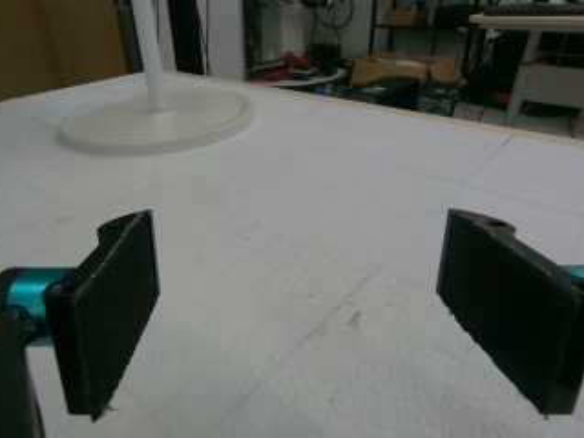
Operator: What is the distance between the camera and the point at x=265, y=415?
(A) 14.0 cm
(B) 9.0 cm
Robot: (A)
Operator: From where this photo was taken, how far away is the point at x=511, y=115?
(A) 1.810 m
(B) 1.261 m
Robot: (A)
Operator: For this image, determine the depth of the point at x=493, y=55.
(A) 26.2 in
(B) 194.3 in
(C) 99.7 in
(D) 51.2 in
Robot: (C)
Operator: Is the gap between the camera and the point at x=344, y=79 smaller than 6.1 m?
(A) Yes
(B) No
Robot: (A)
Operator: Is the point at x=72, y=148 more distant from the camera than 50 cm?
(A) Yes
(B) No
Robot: (B)
